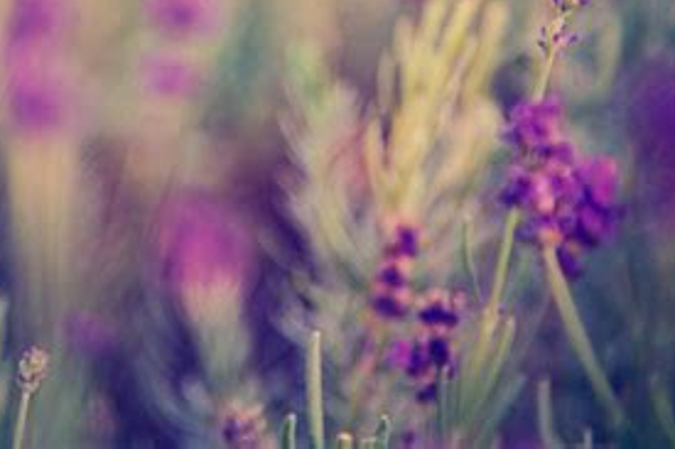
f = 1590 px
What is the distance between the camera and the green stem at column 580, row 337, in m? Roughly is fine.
0.31 metres
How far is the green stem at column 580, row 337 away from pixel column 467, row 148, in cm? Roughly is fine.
6 centimetres
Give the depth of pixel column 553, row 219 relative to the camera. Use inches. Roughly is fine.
12 inches
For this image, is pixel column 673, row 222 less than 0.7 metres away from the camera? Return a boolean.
true
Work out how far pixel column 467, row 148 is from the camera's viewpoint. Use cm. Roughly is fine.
36 centimetres
